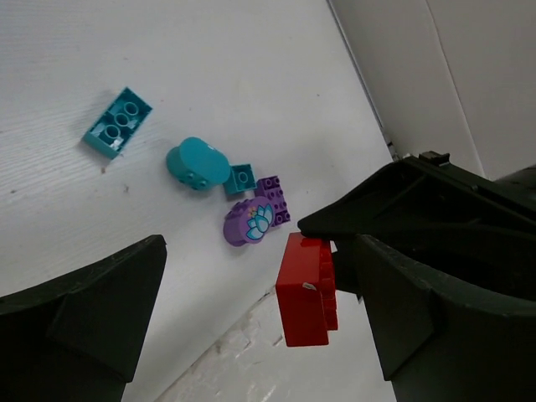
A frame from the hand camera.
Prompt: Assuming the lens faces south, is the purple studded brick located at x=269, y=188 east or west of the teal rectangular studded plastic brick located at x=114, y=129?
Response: west

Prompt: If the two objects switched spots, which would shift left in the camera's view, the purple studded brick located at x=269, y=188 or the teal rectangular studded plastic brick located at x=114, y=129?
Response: the purple studded brick

